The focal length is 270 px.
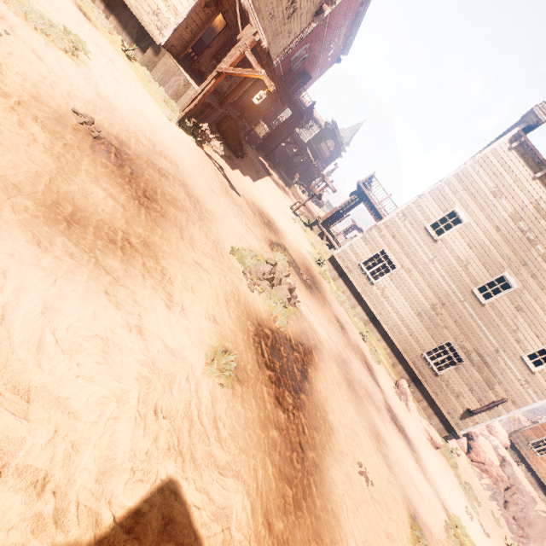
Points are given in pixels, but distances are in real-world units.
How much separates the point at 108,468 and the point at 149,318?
1519 mm

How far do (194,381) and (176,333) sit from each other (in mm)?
648

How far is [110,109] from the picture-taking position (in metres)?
5.71

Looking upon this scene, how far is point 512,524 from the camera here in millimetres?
14430

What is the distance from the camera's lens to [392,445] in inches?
310

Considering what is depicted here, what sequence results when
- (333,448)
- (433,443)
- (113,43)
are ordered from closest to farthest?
1. (333,448)
2. (113,43)
3. (433,443)

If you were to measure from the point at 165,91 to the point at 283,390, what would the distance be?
10568 millimetres

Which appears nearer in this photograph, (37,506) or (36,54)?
(37,506)

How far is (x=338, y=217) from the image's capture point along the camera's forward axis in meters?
23.6

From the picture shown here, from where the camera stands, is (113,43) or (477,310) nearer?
(113,43)

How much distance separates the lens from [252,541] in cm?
270

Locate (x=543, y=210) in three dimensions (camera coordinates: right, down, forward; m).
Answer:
(12.74, -2.96, 12.88)

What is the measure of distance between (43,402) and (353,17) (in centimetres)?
3016

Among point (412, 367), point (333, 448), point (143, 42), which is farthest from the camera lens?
point (412, 367)

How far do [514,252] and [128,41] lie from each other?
18579 millimetres

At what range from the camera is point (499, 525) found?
13805 mm

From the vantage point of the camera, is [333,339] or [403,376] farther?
[403,376]

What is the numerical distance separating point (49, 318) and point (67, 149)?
2.82 meters

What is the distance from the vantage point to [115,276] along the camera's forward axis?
320 cm

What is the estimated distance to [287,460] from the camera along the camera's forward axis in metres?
3.81

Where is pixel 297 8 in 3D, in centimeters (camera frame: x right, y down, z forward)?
(121, -1322, 1362)

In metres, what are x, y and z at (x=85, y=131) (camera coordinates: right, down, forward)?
(-3.09, -2.33, 4.51)

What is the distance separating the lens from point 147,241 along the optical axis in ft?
13.5
